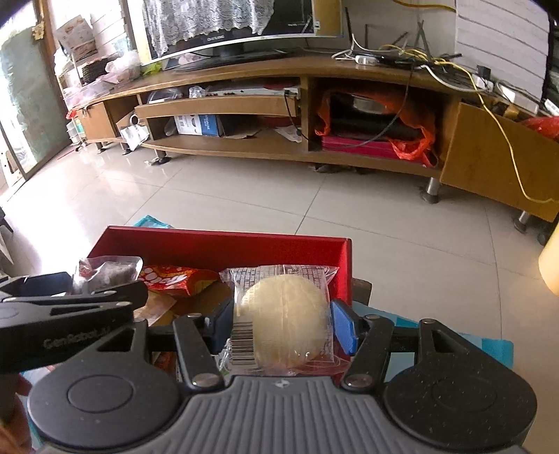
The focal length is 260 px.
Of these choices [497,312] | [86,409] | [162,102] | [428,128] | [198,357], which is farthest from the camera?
[162,102]

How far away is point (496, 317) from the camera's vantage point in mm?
459

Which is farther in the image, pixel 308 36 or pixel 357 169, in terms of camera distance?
pixel 357 169

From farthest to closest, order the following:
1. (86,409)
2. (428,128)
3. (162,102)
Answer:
(162,102) > (428,128) > (86,409)

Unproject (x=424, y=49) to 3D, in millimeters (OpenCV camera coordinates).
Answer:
(461, -626, 570)

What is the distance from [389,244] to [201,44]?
38.45 inches

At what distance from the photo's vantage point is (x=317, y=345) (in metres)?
0.124

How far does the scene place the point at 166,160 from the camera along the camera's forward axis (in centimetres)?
108.2

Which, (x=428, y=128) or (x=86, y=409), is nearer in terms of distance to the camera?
(x=86, y=409)

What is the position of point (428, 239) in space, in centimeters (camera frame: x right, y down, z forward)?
(40.7, -1.1, 64.3)

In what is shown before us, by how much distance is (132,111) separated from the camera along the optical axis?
3.524 ft

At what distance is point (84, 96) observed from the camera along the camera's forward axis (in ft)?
3.248

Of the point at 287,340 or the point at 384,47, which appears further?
the point at 384,47

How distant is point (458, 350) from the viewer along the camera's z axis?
0.212ft

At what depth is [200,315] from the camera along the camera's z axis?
0.339 ft

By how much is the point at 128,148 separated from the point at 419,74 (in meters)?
1.464

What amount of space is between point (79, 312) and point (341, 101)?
2.557ft

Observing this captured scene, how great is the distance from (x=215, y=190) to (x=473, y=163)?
0.811 metres

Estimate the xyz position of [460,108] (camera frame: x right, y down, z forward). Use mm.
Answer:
(418, -317, 441)

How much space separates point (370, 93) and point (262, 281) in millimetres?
680

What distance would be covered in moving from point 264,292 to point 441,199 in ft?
2.726

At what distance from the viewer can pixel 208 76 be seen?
64.5 centimetres

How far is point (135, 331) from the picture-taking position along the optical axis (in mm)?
75
